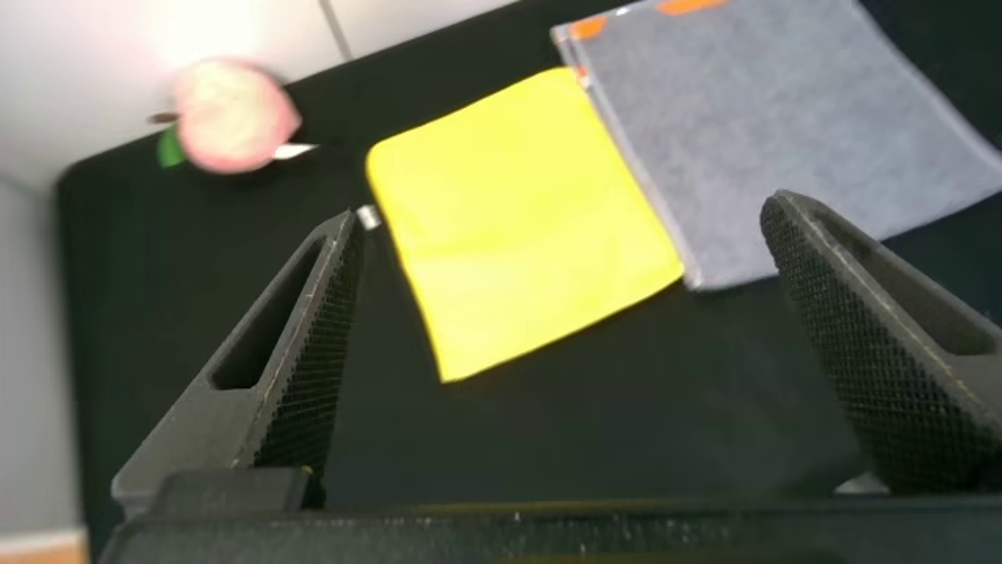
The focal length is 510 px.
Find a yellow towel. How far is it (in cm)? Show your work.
Pixel: (534, 245)
Opposite edges: (405, 268), (628, 172)
Size in the image = sqrt((628 - 405)^2 + (268 - 172)^2) = 243 px
True size: about 24.1 cm
Depth = focal length * true size / size in the image = 510 * 24.1 / 243 = 50.6 cm
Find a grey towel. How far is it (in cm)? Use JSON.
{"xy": [760, 96], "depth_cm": 53.6}
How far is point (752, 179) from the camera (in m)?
0.503
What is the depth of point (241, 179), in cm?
52.2
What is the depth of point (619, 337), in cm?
45.8
